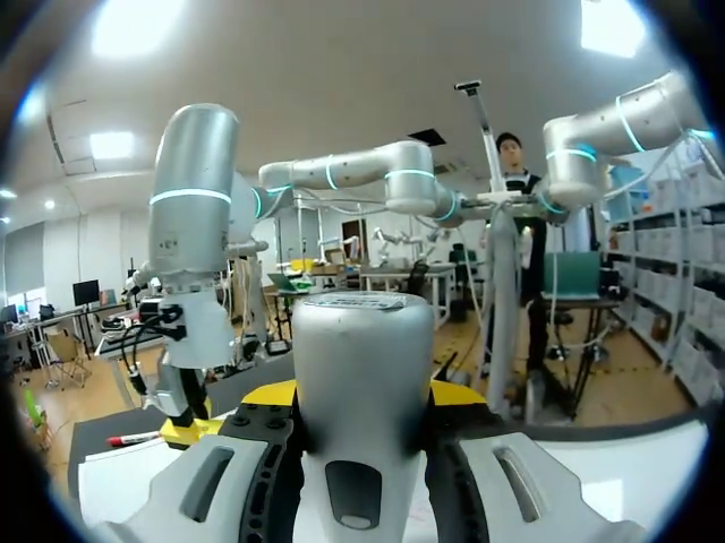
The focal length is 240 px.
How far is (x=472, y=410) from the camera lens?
74mm

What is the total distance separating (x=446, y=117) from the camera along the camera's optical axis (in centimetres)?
225.7

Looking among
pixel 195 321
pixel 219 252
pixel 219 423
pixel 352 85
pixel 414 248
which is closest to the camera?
pixel 195 321

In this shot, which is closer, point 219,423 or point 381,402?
point 381,402

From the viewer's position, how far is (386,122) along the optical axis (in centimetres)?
244.6

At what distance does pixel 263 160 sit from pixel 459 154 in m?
3.09

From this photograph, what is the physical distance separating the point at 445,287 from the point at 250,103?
338.3cm

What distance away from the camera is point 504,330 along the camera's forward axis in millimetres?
855

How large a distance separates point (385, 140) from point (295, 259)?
2.96 metres

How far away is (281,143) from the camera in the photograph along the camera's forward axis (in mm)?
2657

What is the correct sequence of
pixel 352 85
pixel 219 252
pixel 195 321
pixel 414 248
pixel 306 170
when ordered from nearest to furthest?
pixel 195 321, pixel 219 252, pixel 306 170, pixel 352 85, pixel 414 248

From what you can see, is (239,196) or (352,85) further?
(352,85)

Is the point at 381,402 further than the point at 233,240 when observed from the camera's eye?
No

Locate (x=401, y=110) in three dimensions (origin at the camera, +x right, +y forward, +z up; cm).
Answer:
(36.9, 217.0, 190.0)

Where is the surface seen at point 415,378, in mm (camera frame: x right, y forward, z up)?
(15, 72, -32)

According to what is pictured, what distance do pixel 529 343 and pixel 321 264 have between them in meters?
3.68

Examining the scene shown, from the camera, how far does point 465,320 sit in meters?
3.23

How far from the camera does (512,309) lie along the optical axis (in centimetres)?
83.8

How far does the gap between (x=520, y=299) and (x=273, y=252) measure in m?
4.59

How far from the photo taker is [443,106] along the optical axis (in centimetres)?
204.7

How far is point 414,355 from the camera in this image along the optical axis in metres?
0.07

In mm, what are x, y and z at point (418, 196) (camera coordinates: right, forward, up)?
(117, 529, 196)

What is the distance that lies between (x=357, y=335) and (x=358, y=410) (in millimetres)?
25
